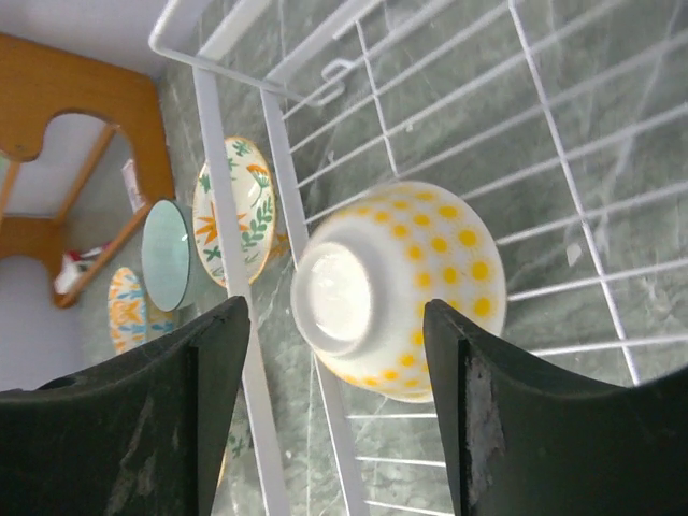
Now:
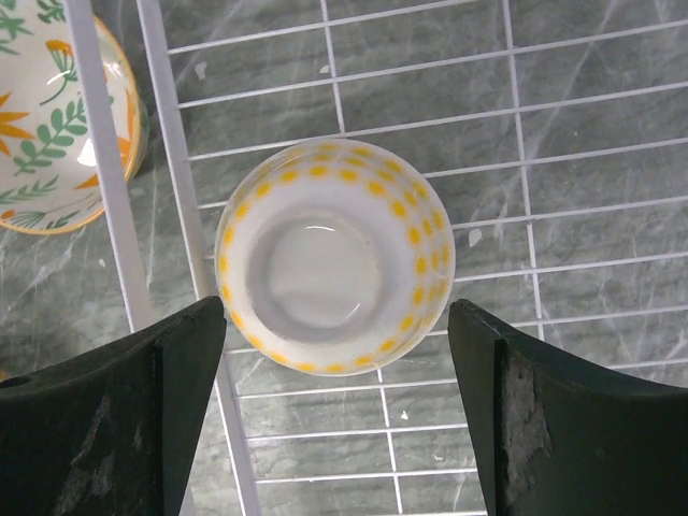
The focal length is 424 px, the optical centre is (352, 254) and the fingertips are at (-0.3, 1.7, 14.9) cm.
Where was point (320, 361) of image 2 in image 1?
[355, 373]
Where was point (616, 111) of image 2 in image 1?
out of view
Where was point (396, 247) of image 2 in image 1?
[392, 266]
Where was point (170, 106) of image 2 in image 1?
[290, 188]
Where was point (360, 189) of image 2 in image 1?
[367, 220]
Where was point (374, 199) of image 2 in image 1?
[377, 226]
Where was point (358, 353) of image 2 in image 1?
[380, 366]
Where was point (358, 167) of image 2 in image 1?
[377, 202]
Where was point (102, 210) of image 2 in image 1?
[263, 265]
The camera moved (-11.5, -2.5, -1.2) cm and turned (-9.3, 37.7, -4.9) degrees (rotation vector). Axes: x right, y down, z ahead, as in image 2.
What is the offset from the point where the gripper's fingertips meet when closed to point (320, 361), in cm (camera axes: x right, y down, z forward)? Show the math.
Same point in image 1: (355, 373)
Lens distortion: small
With the camera's turn undone = (355, 373) rotated by (9.3, -37.7, 4.9) degrees = (24, 305)
Parallax in x = 24 - 320 = -296 px
Pixels from centre = 24 - 352 = -328 px
Depth = (focal length · move right - pixels from centre · move ahead) / parallax = (424 · (-11.5) - (-328) · (-1.2)) / (-296) = (-4876 - 393.6) / (-296) = -5269.6 / (-296) = 17.8 cm
Right of the camera = (x - centre x) · depth / focal length = (320 - 352) · 17.8 / 424 = -1.3 cm
Down from the camera = (y - centre y) · depth / focal length = (361 - 254) · 17.8 / 424 = 4.5 cm
From the fingertips = (right, down, depth) - fingertips = (-1.3, 4.5, 17.8) - (-0.3, 1.7, 14.9) = (-1.0, 2.8, 2.9) cm
If I closed now, would that point be between the fingertips? no
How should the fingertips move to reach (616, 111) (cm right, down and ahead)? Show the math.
Same point in image 1: out of view, so can't triangulate
Estimated depth ≈ 23.8 cm
Right of the camera ≈ 15.1 cm
Down from the camera ≈ -8.2 cm
From the fingertips = (right, down, depth) - fingertips = (15.1, -8.2, 23.8) - (-0.3, 1.7, 14.9) = (15.4, -9.9, 8.9) cm
If I closed now, would that point be between the fingertips? no
